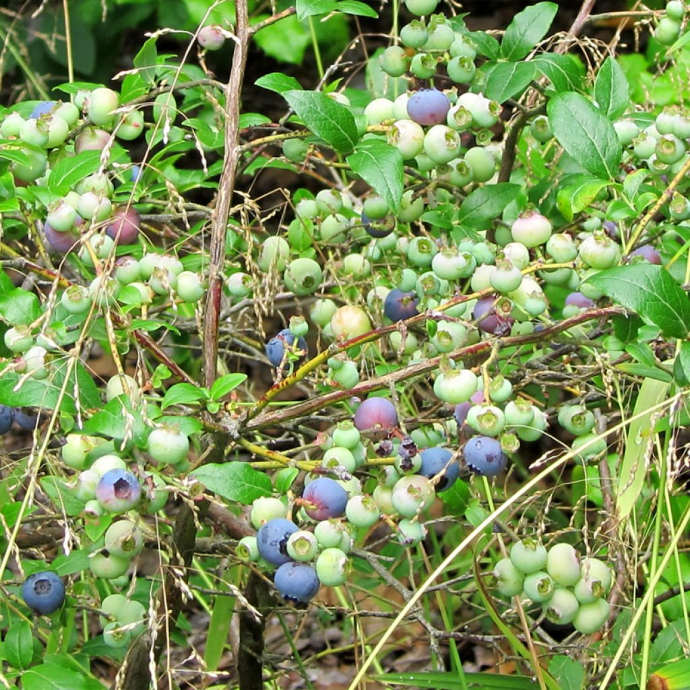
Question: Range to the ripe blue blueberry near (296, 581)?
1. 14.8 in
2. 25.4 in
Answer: 1

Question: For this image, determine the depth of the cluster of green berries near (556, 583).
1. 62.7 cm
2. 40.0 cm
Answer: 2

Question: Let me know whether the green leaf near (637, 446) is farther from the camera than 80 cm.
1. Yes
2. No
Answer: 2

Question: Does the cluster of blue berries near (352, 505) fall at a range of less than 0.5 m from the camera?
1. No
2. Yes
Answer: 2

